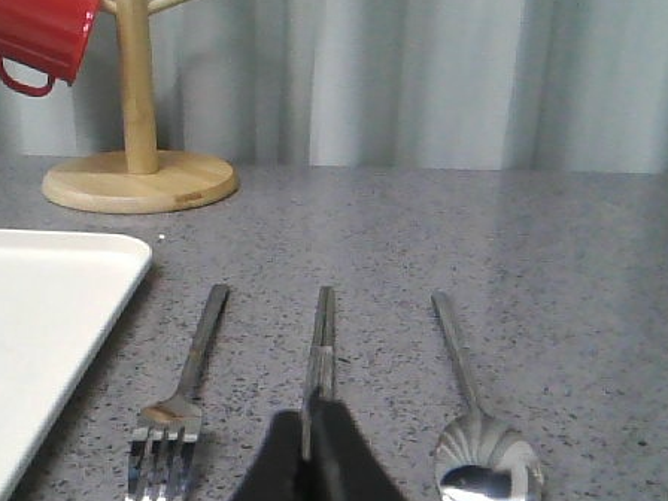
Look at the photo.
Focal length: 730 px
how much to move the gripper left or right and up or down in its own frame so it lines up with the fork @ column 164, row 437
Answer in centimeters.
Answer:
5.1 cm left / 8.0 cm down.
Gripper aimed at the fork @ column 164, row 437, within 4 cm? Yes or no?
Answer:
no
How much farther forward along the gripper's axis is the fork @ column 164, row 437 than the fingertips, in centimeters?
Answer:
12.4 cm forward.
